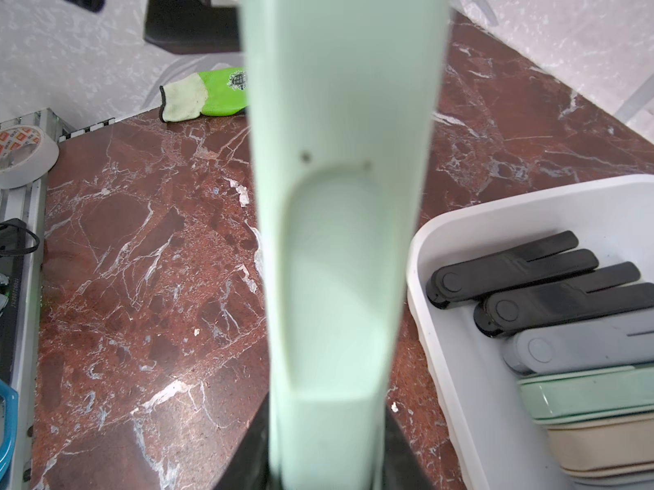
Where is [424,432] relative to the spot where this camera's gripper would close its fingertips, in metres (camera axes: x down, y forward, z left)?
(0.085, 0.121, -0.078)

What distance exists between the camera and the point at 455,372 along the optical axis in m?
0.232

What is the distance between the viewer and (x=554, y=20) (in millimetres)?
410

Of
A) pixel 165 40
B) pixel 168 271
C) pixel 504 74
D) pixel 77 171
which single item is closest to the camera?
pixel 165 40

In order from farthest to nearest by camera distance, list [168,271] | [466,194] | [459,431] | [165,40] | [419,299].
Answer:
[466,194] → [168,271] → [419,299] → [459,431] → [165,40]

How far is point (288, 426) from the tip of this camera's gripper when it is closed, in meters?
0.040

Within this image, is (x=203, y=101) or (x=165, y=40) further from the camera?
(x=203, y=101)

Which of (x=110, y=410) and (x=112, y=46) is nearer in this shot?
(x=110, y=410)

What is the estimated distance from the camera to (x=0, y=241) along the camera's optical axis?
12.07 inches

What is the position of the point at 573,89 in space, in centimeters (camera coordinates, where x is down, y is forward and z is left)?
(-20.2, 39.2, -34.2)

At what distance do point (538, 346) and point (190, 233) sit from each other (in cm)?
34.3

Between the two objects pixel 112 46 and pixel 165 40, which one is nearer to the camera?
pixel 165 40

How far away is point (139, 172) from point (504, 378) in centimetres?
45.9

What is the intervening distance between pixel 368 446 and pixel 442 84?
0.466 metres

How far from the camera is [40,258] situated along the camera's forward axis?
0.308 m

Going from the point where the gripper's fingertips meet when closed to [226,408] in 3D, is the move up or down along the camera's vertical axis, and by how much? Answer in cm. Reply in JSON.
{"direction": "down", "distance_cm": 7.8}

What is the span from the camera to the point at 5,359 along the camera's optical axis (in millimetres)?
253

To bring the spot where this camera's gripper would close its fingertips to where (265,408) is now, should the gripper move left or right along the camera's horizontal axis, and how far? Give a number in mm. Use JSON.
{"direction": "left", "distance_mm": 17}

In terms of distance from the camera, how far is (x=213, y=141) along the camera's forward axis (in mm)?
382

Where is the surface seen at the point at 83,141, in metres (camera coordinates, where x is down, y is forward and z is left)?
(-0.142, 0.396, 0.357)

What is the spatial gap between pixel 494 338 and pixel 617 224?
5.85 inches

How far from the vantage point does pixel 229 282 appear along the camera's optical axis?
283 mm

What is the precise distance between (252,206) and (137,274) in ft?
0.463

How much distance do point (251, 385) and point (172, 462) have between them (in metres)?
0.077

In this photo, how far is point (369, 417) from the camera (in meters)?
0.061

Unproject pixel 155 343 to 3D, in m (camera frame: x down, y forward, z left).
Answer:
(0.088, 0.258, 0.163)

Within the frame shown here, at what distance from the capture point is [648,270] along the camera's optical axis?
0.823 ft
